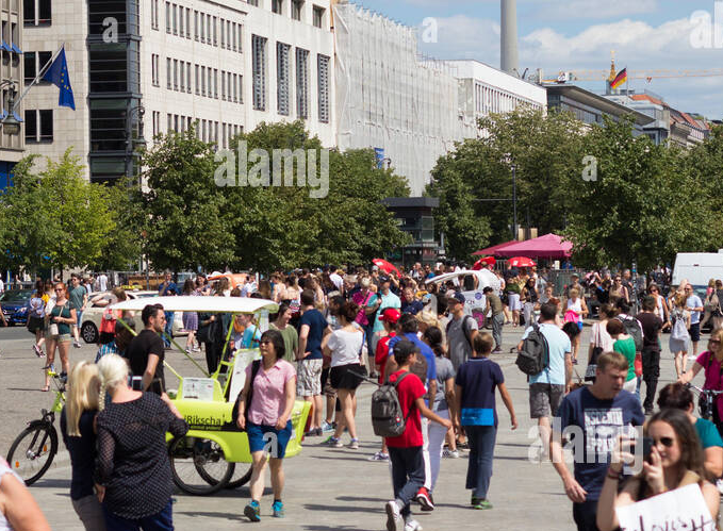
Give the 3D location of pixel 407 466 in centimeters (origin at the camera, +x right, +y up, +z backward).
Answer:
(37, -165, -1497)

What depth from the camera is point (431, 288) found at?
49.3 m

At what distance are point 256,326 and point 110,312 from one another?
10.5ft

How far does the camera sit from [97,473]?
390 inches

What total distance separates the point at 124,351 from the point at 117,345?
39 centimetres

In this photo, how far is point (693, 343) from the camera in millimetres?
37025

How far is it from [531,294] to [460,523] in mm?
44715

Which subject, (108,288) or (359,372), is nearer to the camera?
(359,372)

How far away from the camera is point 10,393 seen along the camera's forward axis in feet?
96.7

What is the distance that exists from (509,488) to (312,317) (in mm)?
7415

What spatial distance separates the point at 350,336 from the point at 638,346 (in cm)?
550

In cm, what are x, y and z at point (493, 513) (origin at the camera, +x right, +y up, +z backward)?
(114, -215, -1587)

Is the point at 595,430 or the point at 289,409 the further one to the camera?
the point at 289,409

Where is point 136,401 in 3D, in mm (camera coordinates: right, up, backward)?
(-1234, -749, -9919)

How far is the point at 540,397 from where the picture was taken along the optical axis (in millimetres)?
18780

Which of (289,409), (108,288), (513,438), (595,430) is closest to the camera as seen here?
(595,430)

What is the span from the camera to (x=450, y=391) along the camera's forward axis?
1721cm

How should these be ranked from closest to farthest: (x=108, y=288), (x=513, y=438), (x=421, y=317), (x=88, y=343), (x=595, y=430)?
(x=595, y=430) < (x=421, y=317) < (x=513, y=438) < (x=88, y=343) < (x=108, y=288)

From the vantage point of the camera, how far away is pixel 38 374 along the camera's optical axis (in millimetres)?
34581

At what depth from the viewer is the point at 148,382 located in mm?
15942

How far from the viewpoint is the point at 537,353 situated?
1922 centimetres

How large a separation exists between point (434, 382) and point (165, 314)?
134 inches

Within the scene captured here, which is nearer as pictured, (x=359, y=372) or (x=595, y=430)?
(x=595, y=430)
